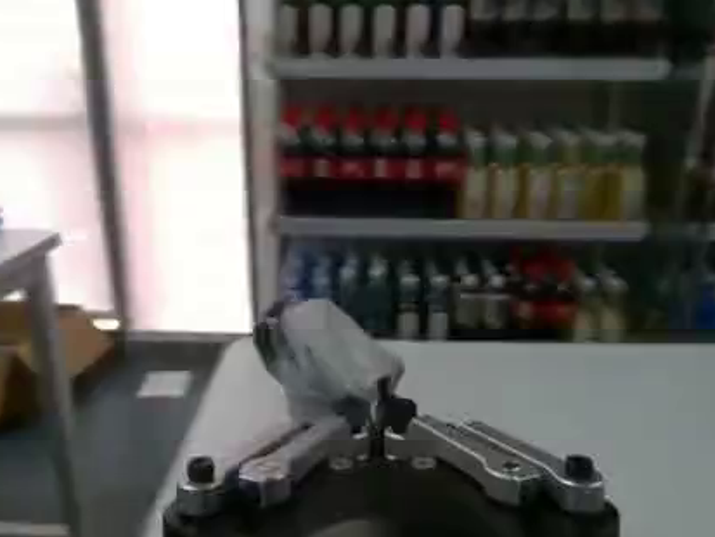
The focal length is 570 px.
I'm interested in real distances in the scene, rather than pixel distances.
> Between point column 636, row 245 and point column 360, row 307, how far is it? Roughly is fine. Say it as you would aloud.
sixty-nine centimetres
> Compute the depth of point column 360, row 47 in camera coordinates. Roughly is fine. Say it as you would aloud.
one hundred twenty-nine centimetres
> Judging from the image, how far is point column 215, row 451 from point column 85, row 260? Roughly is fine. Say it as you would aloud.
one hundred eighty-six centimetres
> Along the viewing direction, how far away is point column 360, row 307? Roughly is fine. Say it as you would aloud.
one hundred forty-one centimetres
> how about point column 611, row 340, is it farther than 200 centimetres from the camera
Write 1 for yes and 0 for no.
0
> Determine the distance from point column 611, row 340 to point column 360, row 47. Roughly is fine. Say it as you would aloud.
ninety-three centimetres
